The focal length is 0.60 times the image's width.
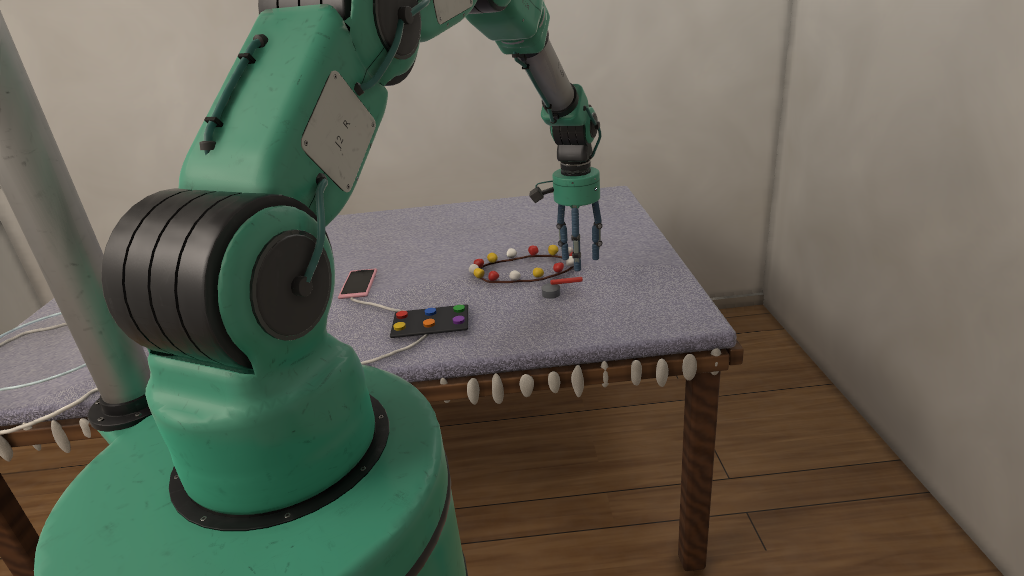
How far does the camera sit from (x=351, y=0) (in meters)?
0.533

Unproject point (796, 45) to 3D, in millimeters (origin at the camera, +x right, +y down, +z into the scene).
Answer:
(1016, -866, 2217)

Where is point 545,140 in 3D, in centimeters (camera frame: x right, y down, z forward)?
(12.9, -56.6, 238.4)

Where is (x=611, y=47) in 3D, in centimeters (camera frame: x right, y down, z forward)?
(36.0, -87.0, 224.6)

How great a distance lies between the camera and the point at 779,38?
7.434ft

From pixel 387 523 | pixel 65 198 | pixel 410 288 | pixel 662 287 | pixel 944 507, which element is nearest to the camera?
pixel 387 523

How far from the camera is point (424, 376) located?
1.247 meters

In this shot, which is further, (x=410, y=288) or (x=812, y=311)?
(x=812, y=311)

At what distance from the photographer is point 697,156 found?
2.447 metres

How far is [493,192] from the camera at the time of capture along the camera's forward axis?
2.465m

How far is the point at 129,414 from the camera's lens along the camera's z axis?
2.124 ft

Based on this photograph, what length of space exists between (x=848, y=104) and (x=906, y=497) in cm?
117.7

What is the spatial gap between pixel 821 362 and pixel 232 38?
2.402 metres

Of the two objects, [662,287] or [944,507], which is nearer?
[662,287]

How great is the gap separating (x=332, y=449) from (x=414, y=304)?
970 mm

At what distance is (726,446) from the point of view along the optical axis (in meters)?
1.977

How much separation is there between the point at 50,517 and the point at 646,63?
221.1 centimetres

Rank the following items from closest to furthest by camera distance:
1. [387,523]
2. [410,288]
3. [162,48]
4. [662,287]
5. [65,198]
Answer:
[387,523]
[65,198]
[662,287]
[410,288]
[162,48]

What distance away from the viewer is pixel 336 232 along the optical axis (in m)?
1.967

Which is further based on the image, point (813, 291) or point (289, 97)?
point (813, 291)

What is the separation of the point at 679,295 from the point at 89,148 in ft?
7.239

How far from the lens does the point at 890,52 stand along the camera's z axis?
1714mm

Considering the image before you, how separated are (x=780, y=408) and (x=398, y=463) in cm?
188.7
